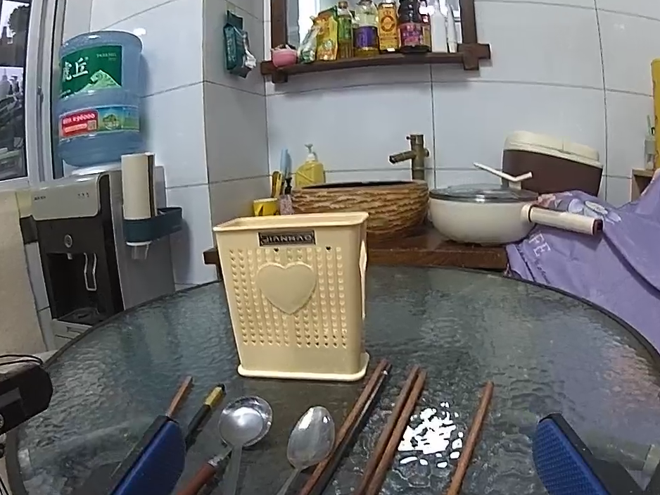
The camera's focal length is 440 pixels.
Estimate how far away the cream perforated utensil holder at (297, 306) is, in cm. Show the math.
Real size ≈ 13.7 cm
Edges: (226, 296), (364, 296)
Size in the image = 364 - 226 = 138 px
Depth = focal length * real size / size in the image = 440 * 13.7 / 138 = 43.7 cm
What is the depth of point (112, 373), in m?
0.447
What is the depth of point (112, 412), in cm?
36.8
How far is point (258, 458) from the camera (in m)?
0.310
